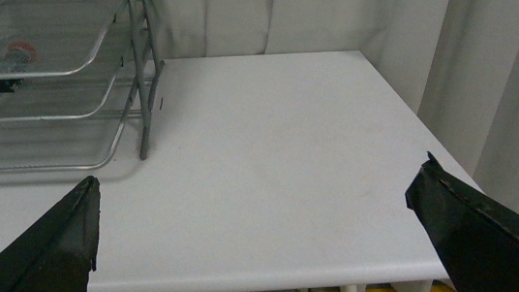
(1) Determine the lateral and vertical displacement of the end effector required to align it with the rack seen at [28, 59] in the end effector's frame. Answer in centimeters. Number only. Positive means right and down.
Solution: -22.4, 12.5
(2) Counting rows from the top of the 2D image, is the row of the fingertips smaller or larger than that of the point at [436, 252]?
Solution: smaller
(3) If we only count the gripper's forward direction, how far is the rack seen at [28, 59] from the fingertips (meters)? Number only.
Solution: 0.334
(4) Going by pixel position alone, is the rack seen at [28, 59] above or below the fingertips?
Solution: above
